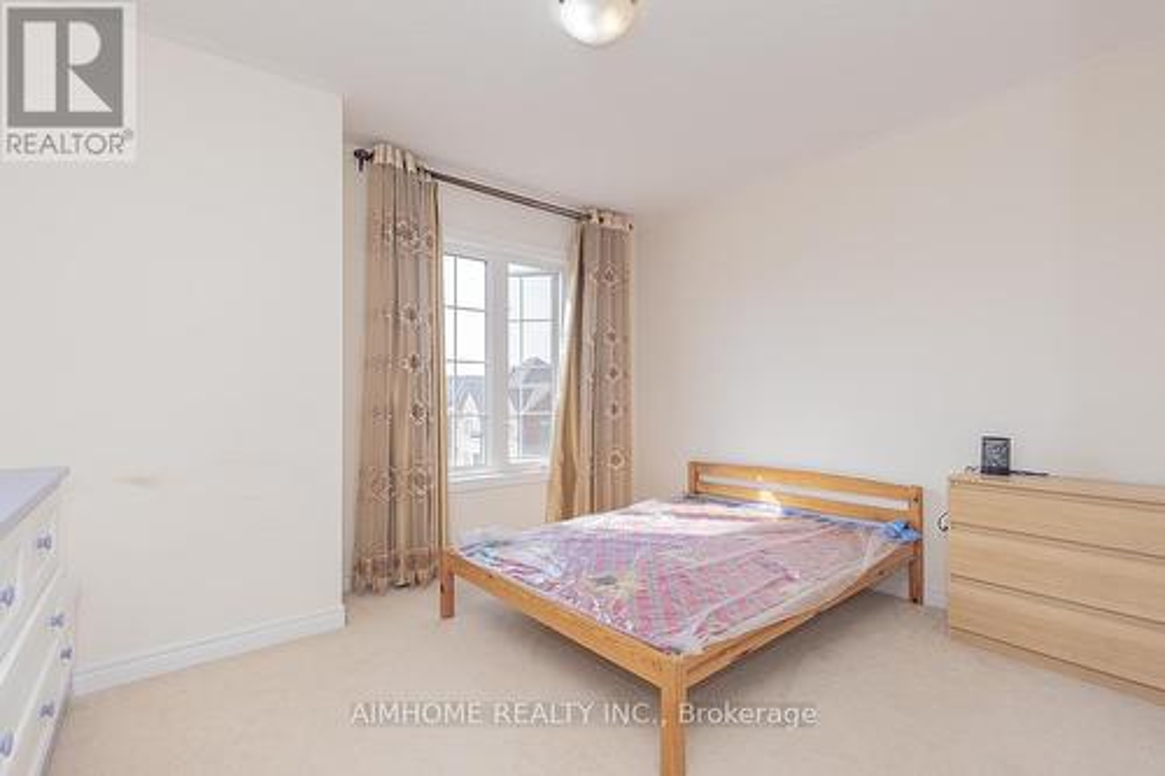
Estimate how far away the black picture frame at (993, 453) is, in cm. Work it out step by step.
Endpoints: (995, 435), (995, 475)
Actual span ≈ 19.2 cm
Span in pixels = 475 − 435 = 40 px
Focal length ≈ 550 px
Distance from the camera = focal length × actual span ÷ span in pixels = 550 × 19.2 ÷ 40 = 264.0 cm
